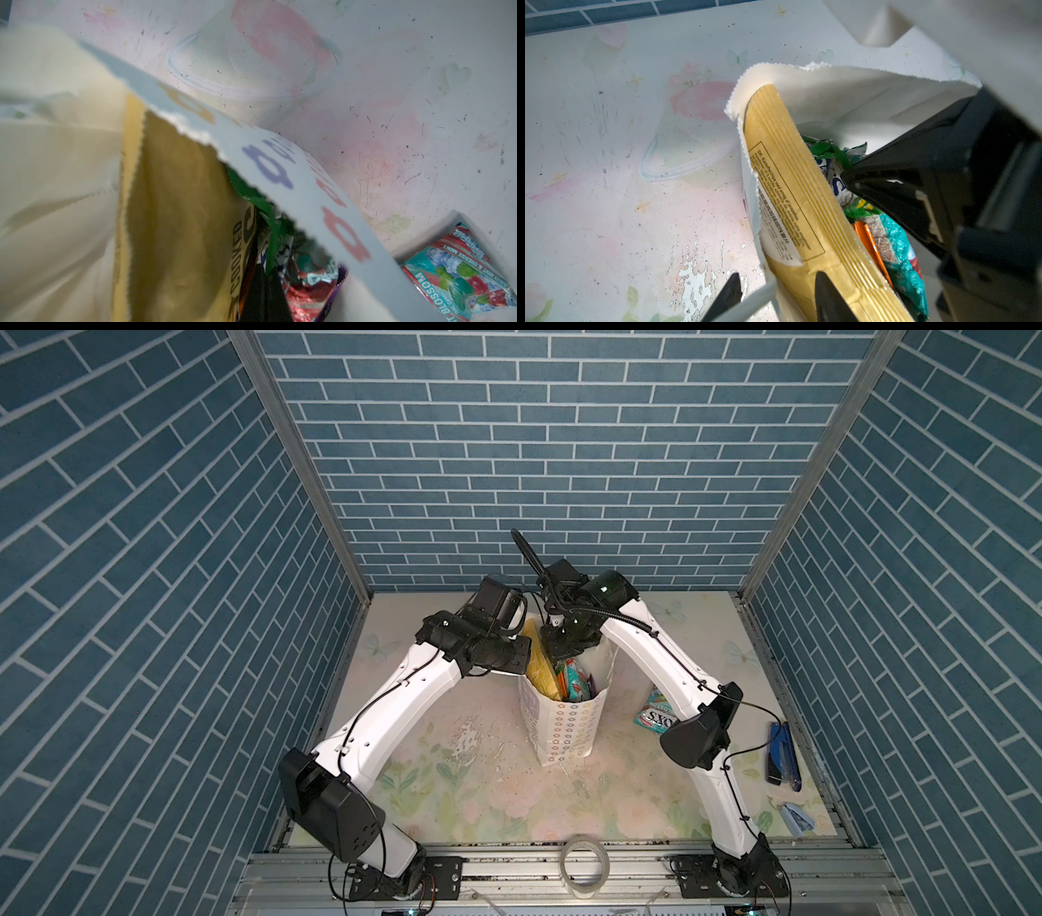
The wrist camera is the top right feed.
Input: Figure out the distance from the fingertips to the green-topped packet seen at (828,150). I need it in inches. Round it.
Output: It's 5 inches.
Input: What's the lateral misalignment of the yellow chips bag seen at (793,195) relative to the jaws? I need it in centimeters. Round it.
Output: It's 1 centimeter to the right.
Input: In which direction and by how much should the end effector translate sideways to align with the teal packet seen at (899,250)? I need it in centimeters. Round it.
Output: 10 centimeters to the right.
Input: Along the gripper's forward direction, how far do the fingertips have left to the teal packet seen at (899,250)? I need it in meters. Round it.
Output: About 0.04 meters, forward only.
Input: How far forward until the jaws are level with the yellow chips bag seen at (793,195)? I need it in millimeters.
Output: 29 millimeters along the approach axis.
